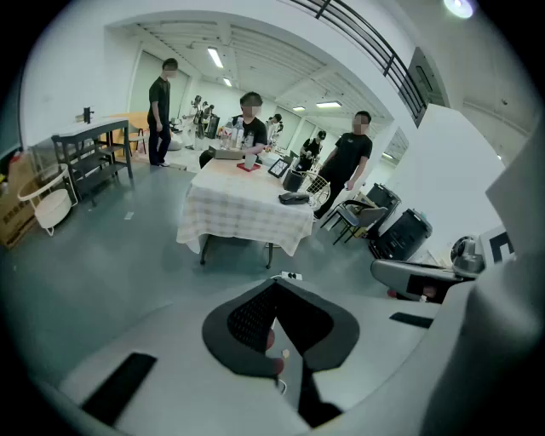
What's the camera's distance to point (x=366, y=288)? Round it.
approx. 1.16 m
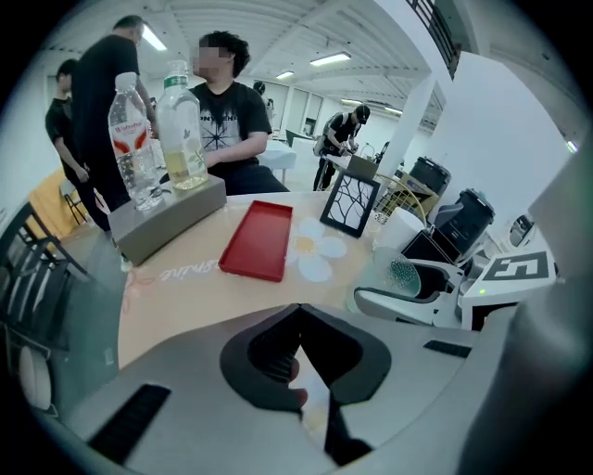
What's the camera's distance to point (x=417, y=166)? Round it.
approx. 1.62 m
